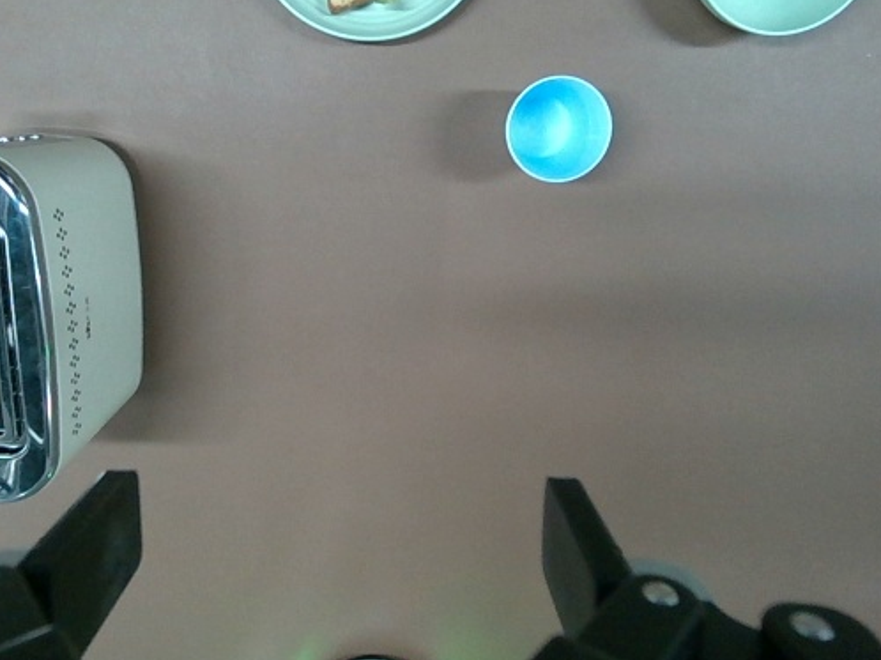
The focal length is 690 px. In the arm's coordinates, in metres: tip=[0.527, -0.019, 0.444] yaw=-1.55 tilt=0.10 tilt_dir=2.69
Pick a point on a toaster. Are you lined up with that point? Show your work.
Toaster: at (13, 229)
Where the gripper would land: (397, 236)
Error right in the image ≈ -0.240 m
Error up in the image ≈ 0.035 m
Image right, in the arm's axes = (cos(yaw), sin(yaw)) = (cos(-1.55), sin(-1.55)) = (0.021, -1.000)
Image up, in the arm's axes = (-sin(yaw), cos(yaw)) = (1.000, 0.021)
Move = error right × image right + error up × image up = -0.240 × (0.021, -1.000) + 0.035 × (1.000, 0.021) = (0.030, 0.241) m
New position = tip + move = (0.527, -0.019) + (0.030, 0.241) = (0.557, 0.222) m
Length of the move = √(0.030² + 0.241²) = 0.243 m
Lined up (within 0.02 m)? 0.243 ≥ 0.02, so no
